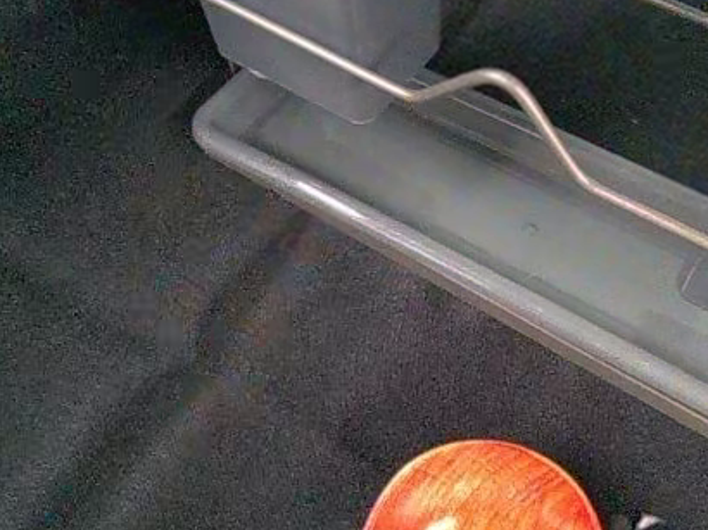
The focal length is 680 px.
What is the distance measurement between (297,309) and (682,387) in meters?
0.120

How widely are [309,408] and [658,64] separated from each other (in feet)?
0.620

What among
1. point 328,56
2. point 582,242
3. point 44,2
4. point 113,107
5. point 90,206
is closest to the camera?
point 328,56

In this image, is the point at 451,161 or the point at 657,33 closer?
the point at 451,161

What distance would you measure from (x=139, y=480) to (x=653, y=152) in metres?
0.206

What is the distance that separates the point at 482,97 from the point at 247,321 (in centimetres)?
11.1

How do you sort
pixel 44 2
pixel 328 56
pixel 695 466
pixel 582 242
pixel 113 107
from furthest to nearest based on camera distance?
pixel 44 2 → pixel 113 107 → pixel 582 242 → pixel 695 466 → pixel 328 56

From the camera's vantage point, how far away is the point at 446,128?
23.9 cm

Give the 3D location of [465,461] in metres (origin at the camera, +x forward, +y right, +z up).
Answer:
(0.168, 0.028, -0.050)

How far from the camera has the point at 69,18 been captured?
0.296 m

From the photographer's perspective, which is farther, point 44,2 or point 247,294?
point 44,2

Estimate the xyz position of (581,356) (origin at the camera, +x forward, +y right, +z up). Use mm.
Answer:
(199, 69, -28)

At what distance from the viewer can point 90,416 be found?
0.705 feet

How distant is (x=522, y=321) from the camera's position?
20.5 cm

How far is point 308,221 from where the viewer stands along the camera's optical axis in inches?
9.38

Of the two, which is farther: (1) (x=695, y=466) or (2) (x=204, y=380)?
(2) (x=204, y=380)

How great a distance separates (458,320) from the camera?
0.215m

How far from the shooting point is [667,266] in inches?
8.17

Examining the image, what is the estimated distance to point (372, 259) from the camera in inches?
9.01

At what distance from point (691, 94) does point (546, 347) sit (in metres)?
0.125

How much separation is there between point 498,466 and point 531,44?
17.9 cm

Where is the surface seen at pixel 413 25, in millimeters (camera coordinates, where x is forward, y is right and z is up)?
(191, 17, 67)

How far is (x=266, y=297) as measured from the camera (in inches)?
8.93
